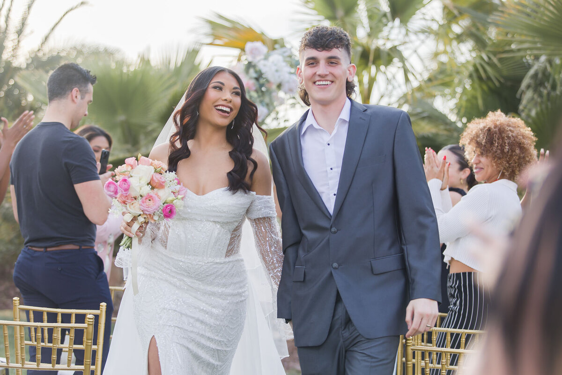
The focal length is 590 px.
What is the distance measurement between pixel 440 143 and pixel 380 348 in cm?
514

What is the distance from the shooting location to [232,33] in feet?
25.7

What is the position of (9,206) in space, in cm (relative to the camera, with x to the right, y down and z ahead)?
(-463, 32, 1000)

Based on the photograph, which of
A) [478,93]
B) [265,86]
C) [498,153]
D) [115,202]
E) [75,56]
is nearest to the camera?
[115,202]

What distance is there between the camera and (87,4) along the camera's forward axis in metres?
10.2

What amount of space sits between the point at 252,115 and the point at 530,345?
3537 mm

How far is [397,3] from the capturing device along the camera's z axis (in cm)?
745

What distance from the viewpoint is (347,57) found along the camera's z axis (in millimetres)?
3082

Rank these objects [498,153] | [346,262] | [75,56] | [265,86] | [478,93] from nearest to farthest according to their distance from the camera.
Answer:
[346,262]
[498,153]
[265,86]
[478,93]
[75,56]

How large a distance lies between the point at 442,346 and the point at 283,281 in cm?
155

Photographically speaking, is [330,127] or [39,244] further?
[39,244]

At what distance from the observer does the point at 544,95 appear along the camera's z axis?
6363mm

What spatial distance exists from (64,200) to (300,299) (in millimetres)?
2102

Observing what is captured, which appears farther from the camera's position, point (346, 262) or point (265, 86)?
point (265, 86)

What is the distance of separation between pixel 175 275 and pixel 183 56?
5.19 meters

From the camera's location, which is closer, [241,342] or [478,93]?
[241,342]

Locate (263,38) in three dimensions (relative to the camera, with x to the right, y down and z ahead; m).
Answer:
(-0.23, -1.93, 7.61)

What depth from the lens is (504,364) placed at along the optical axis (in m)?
0.53

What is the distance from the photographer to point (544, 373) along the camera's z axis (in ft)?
1.62

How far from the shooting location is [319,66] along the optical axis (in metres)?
3.01

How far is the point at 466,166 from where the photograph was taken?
5281 mm

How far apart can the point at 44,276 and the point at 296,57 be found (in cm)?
355

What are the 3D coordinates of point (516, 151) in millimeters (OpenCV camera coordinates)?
(1626, -251, 4055)
